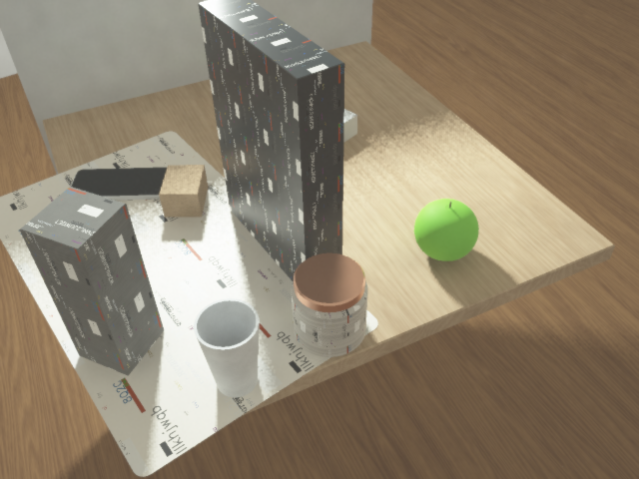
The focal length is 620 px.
Q1. Depth estimate for the spot at pixel <389, 112>, please. Roughly is fine.
A1. ~44 inches

Q2. Which of the spot at pixel <211, 176> or the cup at <226, 331> is the shorter distance from the camera?
A2. the cup at <226, 331>

Q3. how far away is the spot at pixel <349, 77> from the camera in this shot
Roughly is fine.
A3. ~47 inches

Q4. The box at <184, 191> further away than the spot at pixel <125, 274>?
A4. yes

Q5. Which is at a greater distance from the camera, the spot at pixel <321, 348> or the spot at pixel <109, 190>?
A5. the spot at pixel <109, 190>

Q6. what depth is the spot at pixel <329, 323> at
Roughly is fine.
A6. ~27 inches

Q7. how far between the cup at <226, 331> and the box at <184, 191>
Roughly is fine.
A7. ~11 inches

Q8. How far is the spot at pixel <349, 77> located from the spot at pixel <109, 190>? Roughly is fine.
A8. ~20 inches

